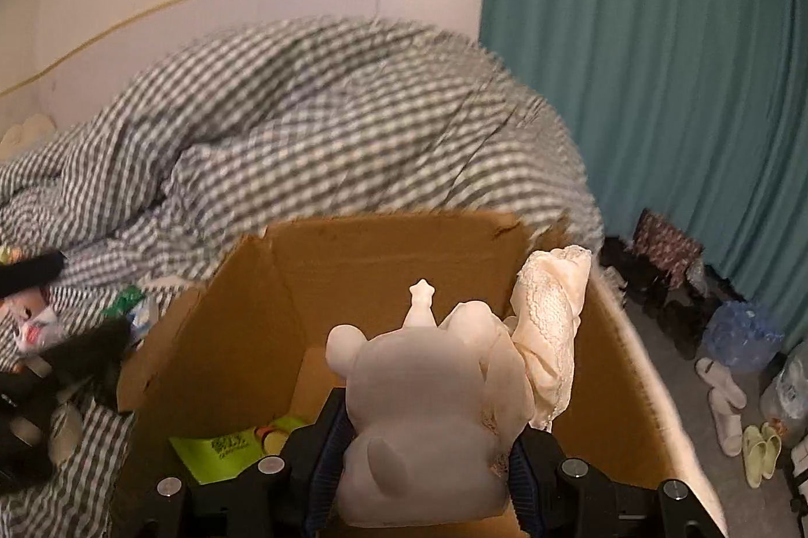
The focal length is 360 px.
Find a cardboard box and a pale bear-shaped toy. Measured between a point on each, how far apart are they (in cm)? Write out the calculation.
Cardboard box: pixel (235, 354), depth ~ 23.6 cm
Pale bear-shaped toy: pixel (438, 401), depth ~ 9.5 cm
Offset in the image plane ~ 14.3 cm
Depth offset = 23.6 - 9.5 = 14.1 cm
Total distance = sqrt(offset in the image plane**2 + depth offset**2) = sqrt(14.3**2 + 14.1**2) = 20.1 cm
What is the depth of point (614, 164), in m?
1.317
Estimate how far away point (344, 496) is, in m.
0.086
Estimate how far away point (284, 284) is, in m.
0.303
